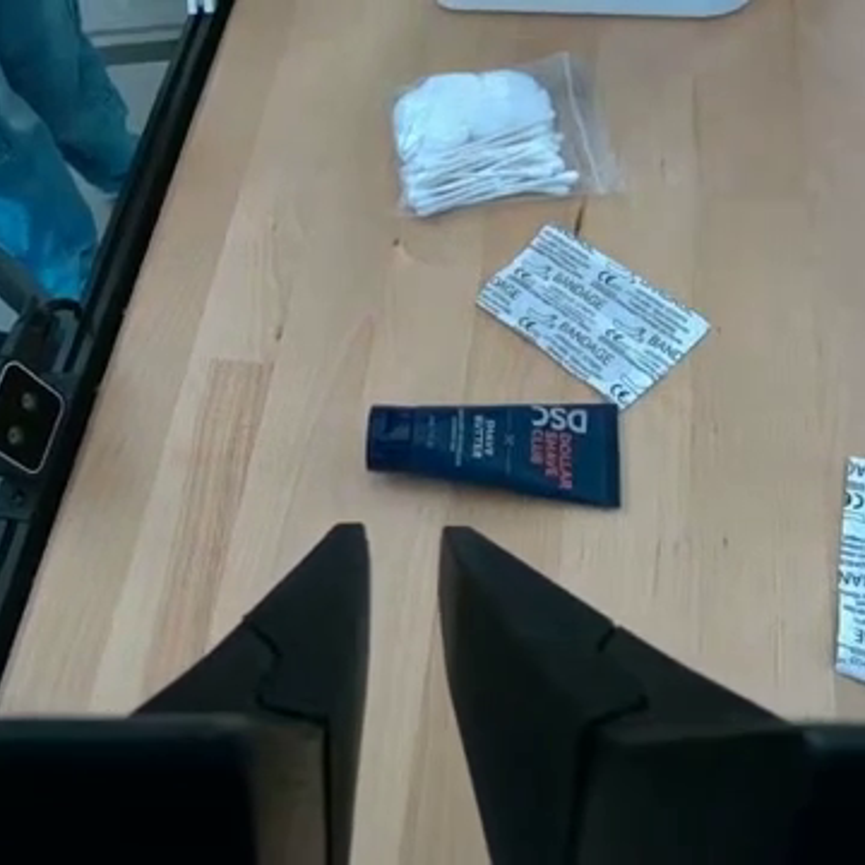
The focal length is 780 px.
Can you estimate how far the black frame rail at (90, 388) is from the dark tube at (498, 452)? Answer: 22 centimetres
